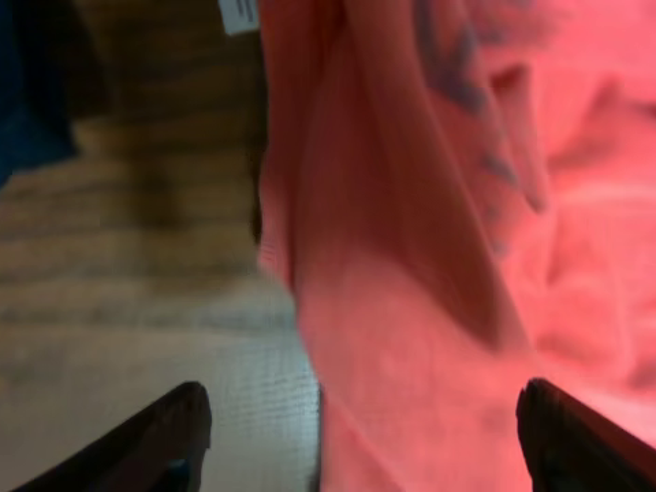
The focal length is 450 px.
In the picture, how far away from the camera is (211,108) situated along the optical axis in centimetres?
12.6

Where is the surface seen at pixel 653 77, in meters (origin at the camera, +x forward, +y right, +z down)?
(0.128, 0.101, -0.053)

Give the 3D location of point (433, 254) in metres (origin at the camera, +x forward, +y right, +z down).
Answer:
(0.123, 0.030, 0.003)

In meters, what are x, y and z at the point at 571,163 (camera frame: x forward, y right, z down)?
(0.133, 0.077, -0.026)

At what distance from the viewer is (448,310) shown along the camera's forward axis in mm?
128

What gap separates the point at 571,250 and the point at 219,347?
11.8 cm

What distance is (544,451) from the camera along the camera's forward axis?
0.081 meters

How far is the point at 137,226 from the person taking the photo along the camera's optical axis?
132 mm

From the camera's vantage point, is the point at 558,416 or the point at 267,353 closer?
the point at 558,416

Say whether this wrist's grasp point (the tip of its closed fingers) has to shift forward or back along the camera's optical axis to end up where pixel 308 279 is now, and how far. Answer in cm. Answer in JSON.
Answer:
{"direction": "forward", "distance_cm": 3.6}

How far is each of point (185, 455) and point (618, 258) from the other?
0.463ft

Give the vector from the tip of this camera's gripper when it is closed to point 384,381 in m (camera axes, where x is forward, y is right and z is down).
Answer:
(0.040, 0.010, 0.008)

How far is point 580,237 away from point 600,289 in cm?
2.1

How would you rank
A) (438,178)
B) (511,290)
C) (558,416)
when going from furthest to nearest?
(511,290) > (438,178) > (558,416)

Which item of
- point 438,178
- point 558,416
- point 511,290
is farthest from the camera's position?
point 511,290

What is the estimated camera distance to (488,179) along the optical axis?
0.418ft

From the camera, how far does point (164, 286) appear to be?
0.137m

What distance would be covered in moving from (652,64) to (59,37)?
0.169 m

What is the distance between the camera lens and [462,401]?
136mm

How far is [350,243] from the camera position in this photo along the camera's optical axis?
0.127 m

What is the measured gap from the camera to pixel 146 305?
5.44 inches

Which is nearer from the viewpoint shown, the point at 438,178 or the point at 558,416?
the point at 558,416

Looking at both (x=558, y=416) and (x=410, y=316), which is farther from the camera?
(x=410, y=316)

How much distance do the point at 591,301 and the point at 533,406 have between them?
75 millimetres

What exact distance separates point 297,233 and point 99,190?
0.056 metres

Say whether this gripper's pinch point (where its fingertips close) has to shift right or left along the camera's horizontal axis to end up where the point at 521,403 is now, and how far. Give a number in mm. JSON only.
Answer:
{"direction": "right", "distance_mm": 36}

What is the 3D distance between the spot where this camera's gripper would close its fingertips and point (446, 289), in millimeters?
46
